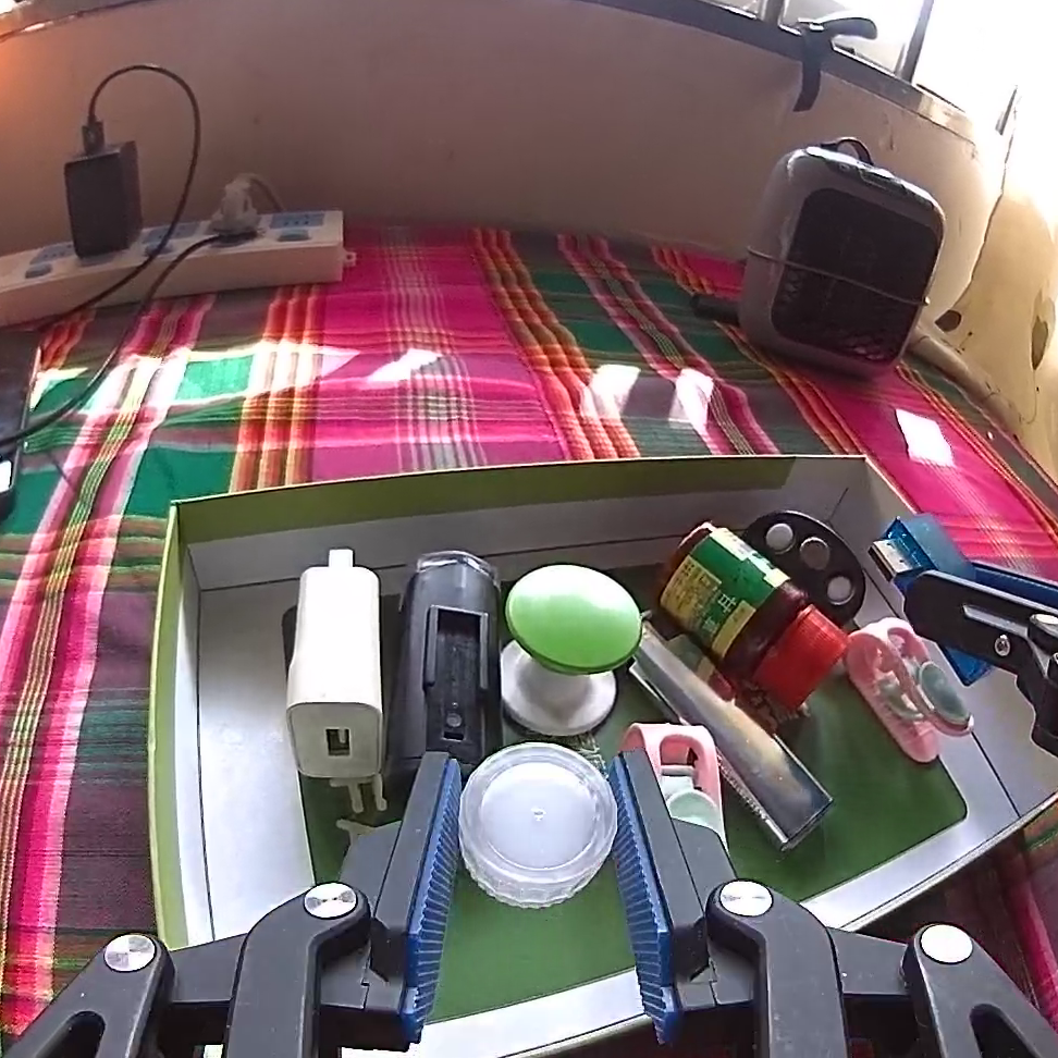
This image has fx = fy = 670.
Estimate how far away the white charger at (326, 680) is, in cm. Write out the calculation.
Actual span ≈ 2.0 cm
Edge pixels: (287, 680), (381, 680)
Apparent span = 381 - 287 = 94 px
Depth = focal length × actual span / apparent span = 670 × 2.0 / 94 = 14.3 cm
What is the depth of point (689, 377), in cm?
32.1
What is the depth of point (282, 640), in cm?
18.0
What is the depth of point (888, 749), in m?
0.187
